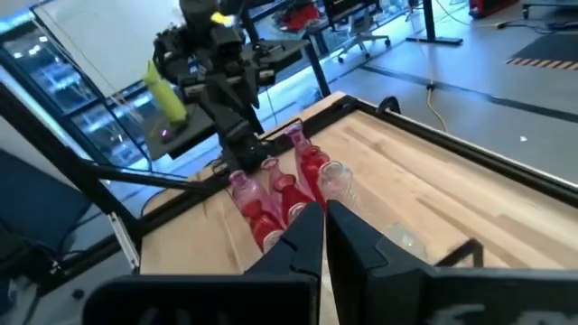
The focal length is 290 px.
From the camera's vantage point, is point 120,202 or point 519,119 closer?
point 120,202

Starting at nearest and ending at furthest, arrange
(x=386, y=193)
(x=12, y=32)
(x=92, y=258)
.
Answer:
(x=386, y=193) < (x=92, y=258) < (x=12, y=32)

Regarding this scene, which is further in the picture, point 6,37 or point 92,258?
point 6,37

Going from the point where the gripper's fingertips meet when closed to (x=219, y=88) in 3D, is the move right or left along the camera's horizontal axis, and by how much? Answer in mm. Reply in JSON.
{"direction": "left", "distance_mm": 139}

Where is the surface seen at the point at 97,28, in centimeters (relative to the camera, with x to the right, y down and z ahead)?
(-187.7, -129.5, 277.7)

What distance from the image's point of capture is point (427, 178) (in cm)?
58.6

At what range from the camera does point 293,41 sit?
132.5 centimetres

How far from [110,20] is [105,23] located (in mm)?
56

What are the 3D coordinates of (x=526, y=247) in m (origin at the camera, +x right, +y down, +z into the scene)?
(0.330, 0.119, 0.414)

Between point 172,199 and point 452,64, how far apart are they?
9.008ft

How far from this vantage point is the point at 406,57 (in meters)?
3.17

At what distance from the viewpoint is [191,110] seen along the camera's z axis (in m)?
1.32

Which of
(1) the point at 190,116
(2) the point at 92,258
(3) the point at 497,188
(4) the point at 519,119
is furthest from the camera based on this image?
(4) the point at 519,119

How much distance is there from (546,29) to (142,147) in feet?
13.68

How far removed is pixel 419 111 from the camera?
2.31 metres

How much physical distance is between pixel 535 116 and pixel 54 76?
407.8cm

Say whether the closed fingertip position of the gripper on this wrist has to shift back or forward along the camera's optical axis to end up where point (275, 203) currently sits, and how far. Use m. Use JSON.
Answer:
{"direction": "forward", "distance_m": 0.419}

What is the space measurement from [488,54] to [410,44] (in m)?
0.99

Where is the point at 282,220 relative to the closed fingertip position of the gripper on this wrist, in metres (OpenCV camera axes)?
(-0.031, 0.076, 0.378)

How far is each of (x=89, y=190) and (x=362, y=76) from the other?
9.829 ft

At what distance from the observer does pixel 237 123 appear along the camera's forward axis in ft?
1.84

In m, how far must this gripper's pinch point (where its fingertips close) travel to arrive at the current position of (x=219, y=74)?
0.45

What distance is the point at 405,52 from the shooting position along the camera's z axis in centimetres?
326.9

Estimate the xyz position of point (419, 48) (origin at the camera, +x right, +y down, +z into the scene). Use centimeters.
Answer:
(138.1, -127.7, 322.4)

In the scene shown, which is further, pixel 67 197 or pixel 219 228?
pixel 67 197

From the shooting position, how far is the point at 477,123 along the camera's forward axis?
1943mm

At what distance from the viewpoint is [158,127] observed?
1.30 metres
